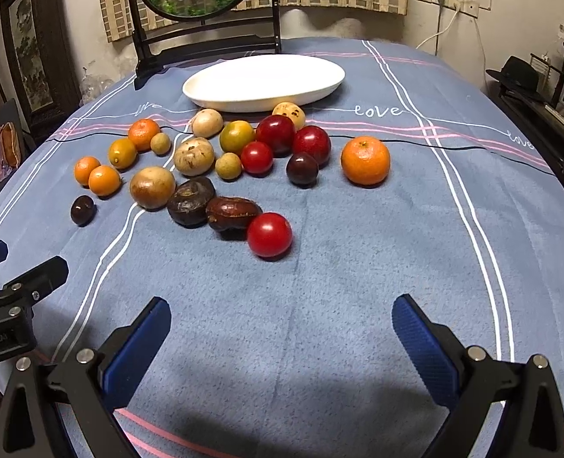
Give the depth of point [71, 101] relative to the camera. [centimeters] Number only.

105.8

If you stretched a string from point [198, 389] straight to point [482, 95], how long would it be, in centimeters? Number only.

65.5

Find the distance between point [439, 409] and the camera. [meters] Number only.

0.107

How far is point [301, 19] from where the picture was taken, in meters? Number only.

0.913

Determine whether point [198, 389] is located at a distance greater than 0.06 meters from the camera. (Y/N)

Y

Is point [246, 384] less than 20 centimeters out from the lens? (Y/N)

Y

